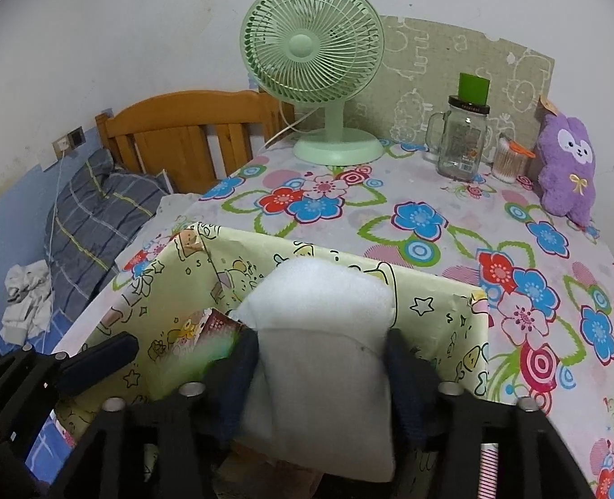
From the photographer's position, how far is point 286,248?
16.1cm

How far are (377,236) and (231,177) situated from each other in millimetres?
279

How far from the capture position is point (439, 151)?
41.8 centimetres

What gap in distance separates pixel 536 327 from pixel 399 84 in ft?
1.659

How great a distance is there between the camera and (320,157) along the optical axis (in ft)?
1.535

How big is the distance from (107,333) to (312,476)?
141mm

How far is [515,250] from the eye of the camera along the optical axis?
0.927 ft

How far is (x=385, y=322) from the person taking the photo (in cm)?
12.1

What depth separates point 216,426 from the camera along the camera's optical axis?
0.063 metres

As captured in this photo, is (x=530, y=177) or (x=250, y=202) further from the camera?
(x=530, y=177)

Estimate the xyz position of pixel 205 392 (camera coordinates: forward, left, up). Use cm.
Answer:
(7.1, 3.1, -4.2)

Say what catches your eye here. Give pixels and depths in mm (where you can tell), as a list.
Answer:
- purple plush [567,167]
- yellow cartoon-print box [435,311]: 141 mm
- cotton-swab cup [508,161]: 397 mm
- white soft pouch [322,361]: 112 mm
- green desk fan [317,69]: 327 mm

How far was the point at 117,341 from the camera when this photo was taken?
0.117 metres

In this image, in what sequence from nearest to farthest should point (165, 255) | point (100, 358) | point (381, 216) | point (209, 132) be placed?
point (100, 358), point (165, 255), point (381, 216), point (209, 132)

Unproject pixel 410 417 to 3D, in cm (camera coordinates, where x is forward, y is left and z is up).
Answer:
(6.6, -3.0, -4.9)

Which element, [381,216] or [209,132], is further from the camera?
[209,132]

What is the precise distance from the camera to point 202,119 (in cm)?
69.0

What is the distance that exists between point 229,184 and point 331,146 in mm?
190
